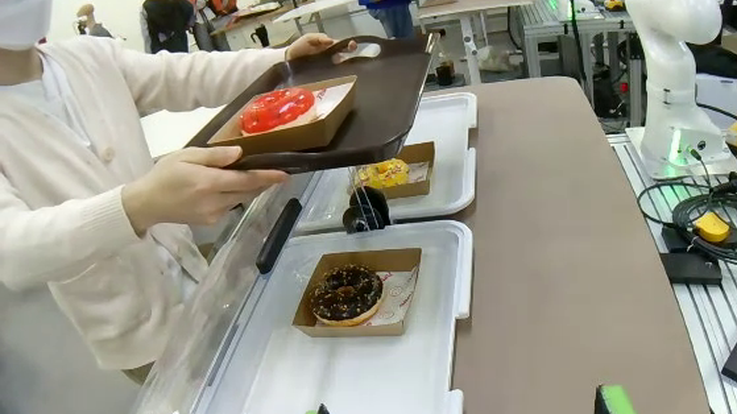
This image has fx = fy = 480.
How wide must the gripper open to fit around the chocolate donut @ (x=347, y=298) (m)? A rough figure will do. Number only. 0.09
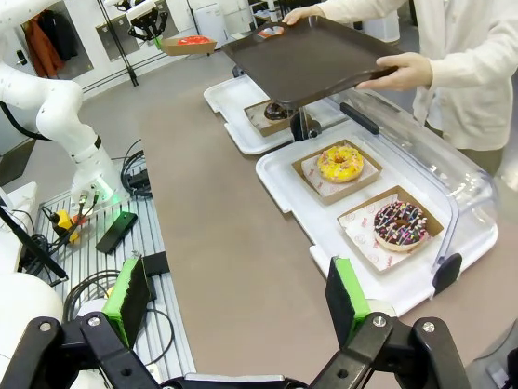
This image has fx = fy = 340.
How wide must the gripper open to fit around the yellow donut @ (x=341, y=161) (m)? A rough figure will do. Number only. 0.09
